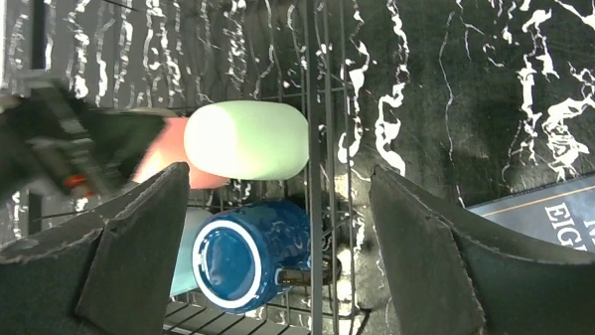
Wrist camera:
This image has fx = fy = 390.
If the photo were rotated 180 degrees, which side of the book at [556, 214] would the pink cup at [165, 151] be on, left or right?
Right.
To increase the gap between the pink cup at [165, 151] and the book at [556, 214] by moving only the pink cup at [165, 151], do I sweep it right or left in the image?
Left.
